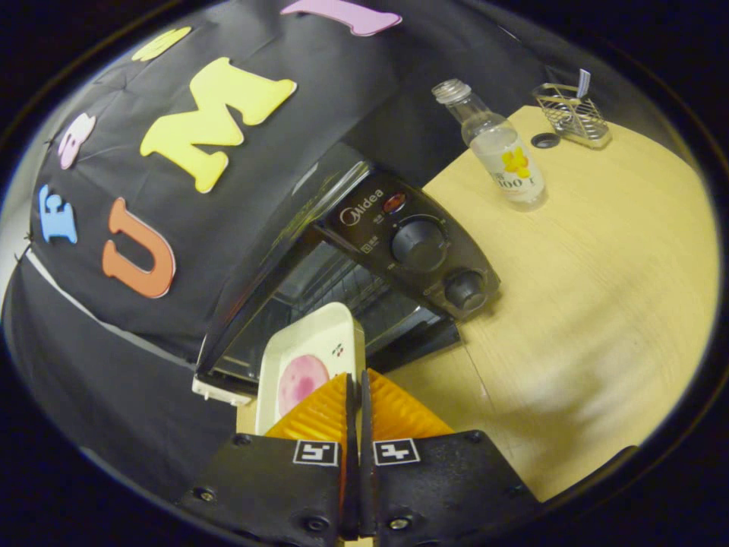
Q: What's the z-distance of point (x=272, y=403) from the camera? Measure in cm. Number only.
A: 19.7
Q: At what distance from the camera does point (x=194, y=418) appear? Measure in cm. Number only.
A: 66.1
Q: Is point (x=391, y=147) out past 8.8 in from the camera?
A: Yes.
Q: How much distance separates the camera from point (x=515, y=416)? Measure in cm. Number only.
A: 14.9
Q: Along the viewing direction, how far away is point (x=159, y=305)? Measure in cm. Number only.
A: 57.4
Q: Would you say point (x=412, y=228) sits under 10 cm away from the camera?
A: No.
